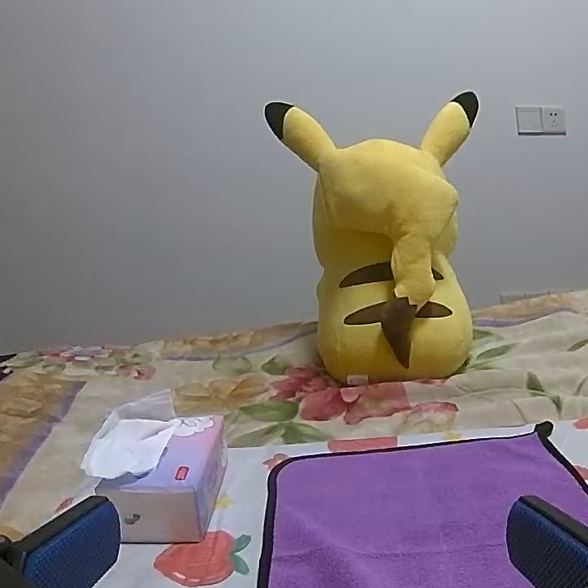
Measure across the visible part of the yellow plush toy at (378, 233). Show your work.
Physical size ≈ 34.6 cm
Edges: (373, 139), (386, 380)
Apparent size = √((386 − 373)² + (380 − 139)²) = 241 px
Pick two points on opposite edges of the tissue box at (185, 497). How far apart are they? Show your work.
Physical size ≈ 7.0 cm
Edges: (159, 460), (207, 529)
Apparent size = √((207 − 159)² + (529 − 460)²) = 84 px
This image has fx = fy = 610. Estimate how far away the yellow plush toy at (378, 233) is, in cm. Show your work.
Depth = focal length × physical size / apparent size = 610 × 34.6 / 241 = 87.6 cm
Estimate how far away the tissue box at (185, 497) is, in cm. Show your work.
Depth = focal length × physical size / apparent size = 610 × 7.0 / 84 = 50.8 cm
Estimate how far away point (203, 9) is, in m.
1.577
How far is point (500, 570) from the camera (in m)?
0.407
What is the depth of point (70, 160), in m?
1.702
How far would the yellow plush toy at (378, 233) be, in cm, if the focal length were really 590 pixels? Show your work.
Depth = focal length × physical size / apparent size = 590 × 34.6 / 241 = 84.7 cm
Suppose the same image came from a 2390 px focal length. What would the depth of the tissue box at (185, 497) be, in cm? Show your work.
Depth = focal length × physical size / apparent size = 2390 × 7.0 / 84 = 199.2 cm
